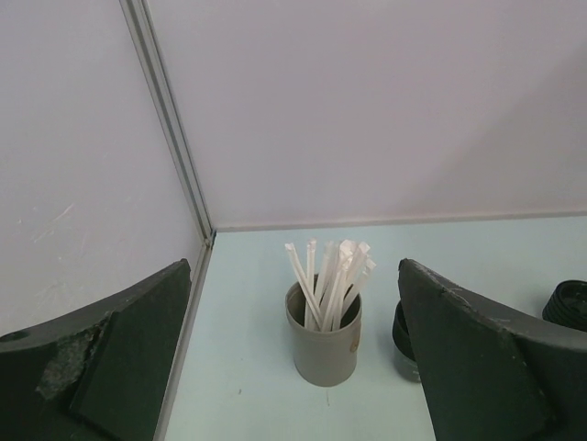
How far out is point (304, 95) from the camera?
26.36 inches

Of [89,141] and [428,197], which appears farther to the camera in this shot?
[428,197]

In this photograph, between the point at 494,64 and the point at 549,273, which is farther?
the point at 549,273

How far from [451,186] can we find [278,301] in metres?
0.46

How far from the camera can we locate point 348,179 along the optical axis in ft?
2.59

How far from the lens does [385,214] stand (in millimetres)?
851

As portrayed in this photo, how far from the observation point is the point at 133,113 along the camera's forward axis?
579 mm

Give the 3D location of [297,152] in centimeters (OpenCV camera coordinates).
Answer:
(0.2, -14.8, 74.8)

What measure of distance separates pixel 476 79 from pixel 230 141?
47.9cm

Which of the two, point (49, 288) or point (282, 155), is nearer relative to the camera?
point (49, 288)

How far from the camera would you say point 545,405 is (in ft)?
0.21

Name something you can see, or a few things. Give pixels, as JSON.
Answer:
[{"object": "lidless black cup", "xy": [404, 343]}]

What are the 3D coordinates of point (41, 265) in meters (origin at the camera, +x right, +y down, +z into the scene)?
(-0.270, 0.044, 0.375)

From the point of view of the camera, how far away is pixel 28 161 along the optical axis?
14.36 inches

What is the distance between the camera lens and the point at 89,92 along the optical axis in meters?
0.47

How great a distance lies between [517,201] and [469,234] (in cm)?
15.0

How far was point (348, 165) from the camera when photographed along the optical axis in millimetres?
767

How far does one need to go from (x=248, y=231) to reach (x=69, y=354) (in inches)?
30.86
